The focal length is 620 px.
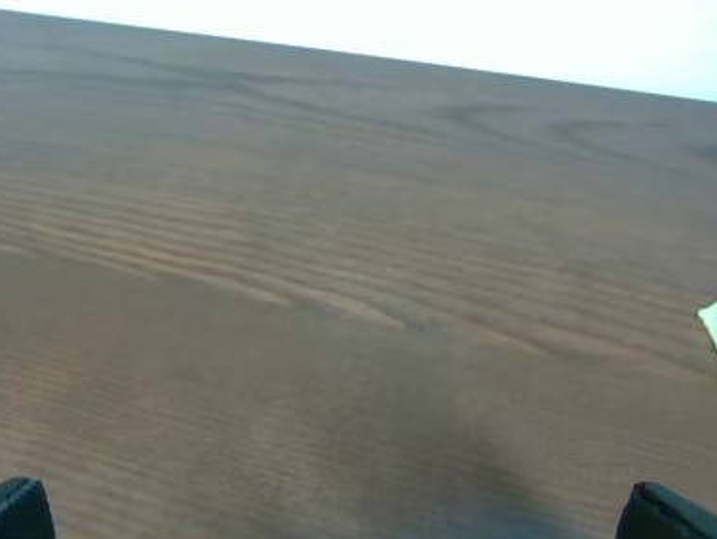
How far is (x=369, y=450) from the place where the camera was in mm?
268

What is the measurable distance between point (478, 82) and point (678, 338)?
31.8cm

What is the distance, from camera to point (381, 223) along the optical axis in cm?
39.7

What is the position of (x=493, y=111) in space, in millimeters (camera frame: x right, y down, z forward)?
(112, -132, 528)

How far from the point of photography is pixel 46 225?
0.373m

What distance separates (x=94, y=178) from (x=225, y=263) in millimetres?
133

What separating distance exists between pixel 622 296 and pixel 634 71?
0.317 m

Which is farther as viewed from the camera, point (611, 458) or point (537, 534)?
point (611, 458)

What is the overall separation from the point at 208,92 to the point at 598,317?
14.20 inches

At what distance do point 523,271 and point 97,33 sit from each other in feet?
1.620

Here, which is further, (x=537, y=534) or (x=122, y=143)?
(x=122, y=143)

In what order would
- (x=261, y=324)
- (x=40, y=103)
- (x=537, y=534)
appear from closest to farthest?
(x=537, y=534) → (x=261, y=324) → (x=40, y=103)

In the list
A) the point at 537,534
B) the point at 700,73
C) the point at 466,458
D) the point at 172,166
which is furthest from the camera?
the point at 700,73

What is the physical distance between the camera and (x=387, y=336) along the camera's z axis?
32.2 cm

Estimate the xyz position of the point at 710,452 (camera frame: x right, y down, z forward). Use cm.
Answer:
(15.8, 8.3, 28.1)

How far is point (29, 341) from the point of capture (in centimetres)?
30.1

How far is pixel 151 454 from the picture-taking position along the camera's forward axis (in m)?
0.258

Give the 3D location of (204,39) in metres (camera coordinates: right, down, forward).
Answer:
(-0.154, -0.228, 0.615)

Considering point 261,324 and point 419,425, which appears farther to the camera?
point 261,324

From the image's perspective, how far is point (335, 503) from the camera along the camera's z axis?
0.248m

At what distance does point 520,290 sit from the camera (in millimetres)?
357

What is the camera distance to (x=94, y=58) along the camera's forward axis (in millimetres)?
564

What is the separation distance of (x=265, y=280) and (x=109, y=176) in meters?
0.154
